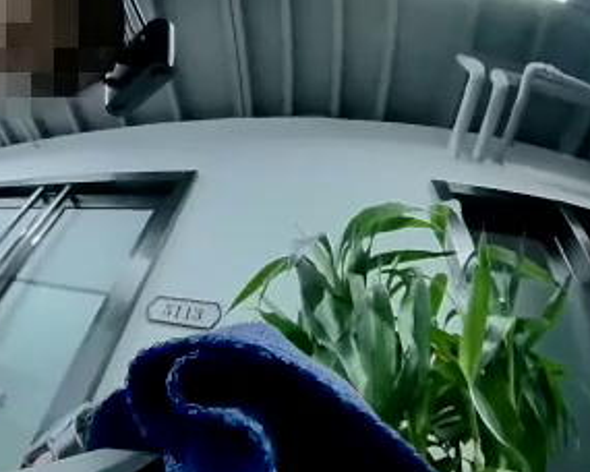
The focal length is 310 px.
Input: what is distance between the point at x=34, y=222 and the point at x=162, y=104
Options: 124 cm | 179 cm
Output: 124 cm
Input: Tell me the distance between the point at x=286, y=307 and the point at x=158, y=309.
Options: 95 cm | 45 cm | 200 cm
Output: 45 cm
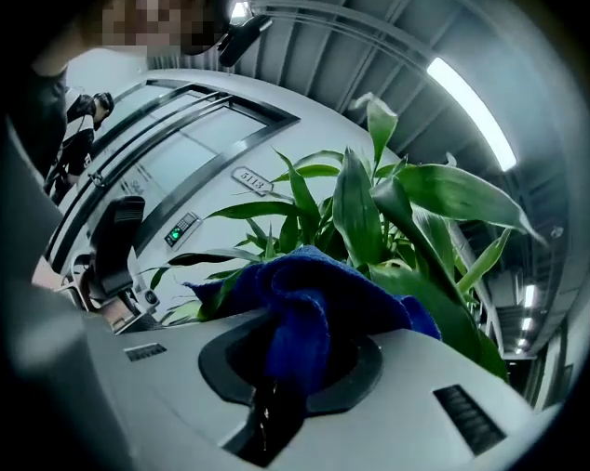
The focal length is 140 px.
Input: what is distance between the door number plate near x=251, y=180 and the point at x=365, y=118
Options: 39 cm | 163 cm | 79 cm | 19 cm
Output: 163 cm
Input: Tell me the distance between the point at x=309, y=118 and the point at x=309, y=236.
Options: 40 cm | 77 cm | 147 cm
Output: 147 cm
